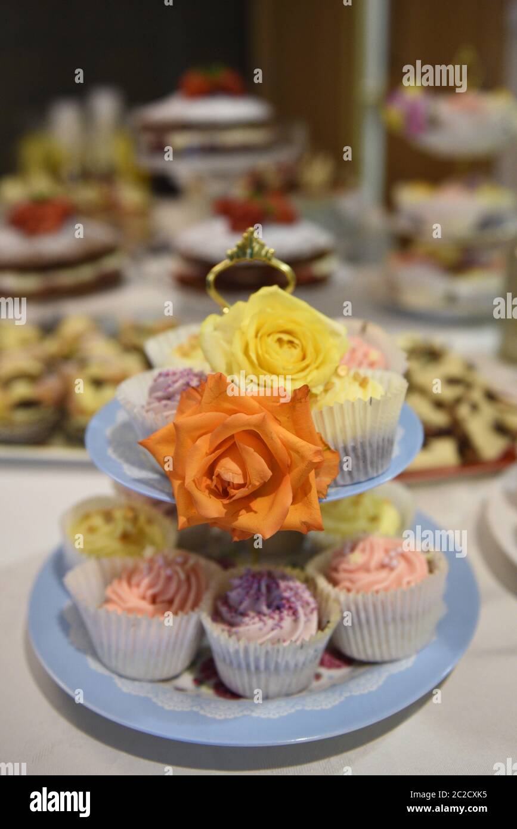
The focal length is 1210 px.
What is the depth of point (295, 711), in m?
0.665
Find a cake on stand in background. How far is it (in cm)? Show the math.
Pixel: (211, 131)
Opposite edges: (135, 129), (302, 133)
Apparent size = √((302 - 135)² + (133 - 129)²) = 167 px
Physical size ≈ 20.7 cm
Distance from the camera = focal length · physical size / apparent size = 1210 · 20.7 / 167 = 150.0 cm
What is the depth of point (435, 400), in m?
0.995
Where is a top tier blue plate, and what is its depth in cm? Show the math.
Pixel: (155, 482)
Opposite edges: (90, 454), (414, 457)
Apparent size = √((414 - 90)² + (457 - 454)²) = 324 px
Physical size ≈ 18.6 cm
Distance from the camera = focal length · physical size / apparent size = 1210 · 18.6 / 324 = 69.5 cm
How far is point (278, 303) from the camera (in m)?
0.648
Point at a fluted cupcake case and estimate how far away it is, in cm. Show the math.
Pixel: (134, 631)
Opposite edges: (65, 582), (194, 656)
Apparent size = √((194 - 65)² + (656 - 582)²) = 149 px
Physical size ≈ 8.5 cm
Distance from the camera = focal length · physical size / apparent size = 1210 · 8.5 / 149 = 69.0 cm
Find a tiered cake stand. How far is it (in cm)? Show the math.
Pixel: (200, 686)
Opposite edges: (31, 613), (455, 663)
Apparent size = √((455 - 31)² + (663 - 613)²) = 427 px
Physical size ≈ 24.2 cm
Distance from the camera = focal length · physical size / apparent size = 1210 · 24.2 / 427 = 68.6 cm
